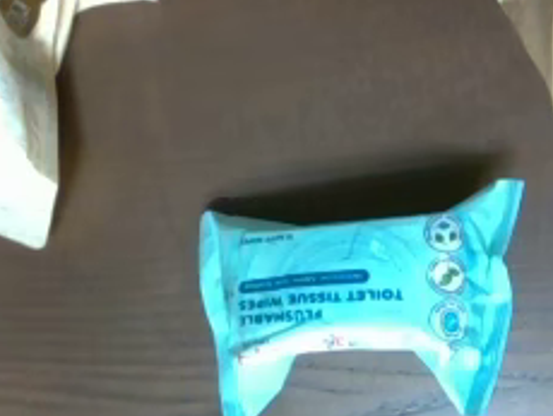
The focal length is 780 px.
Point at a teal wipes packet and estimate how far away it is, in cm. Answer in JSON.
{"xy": [376, 284], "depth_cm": 27.5}
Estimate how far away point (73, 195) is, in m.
0.36
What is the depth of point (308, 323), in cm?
28.0
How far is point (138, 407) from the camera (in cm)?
35.4
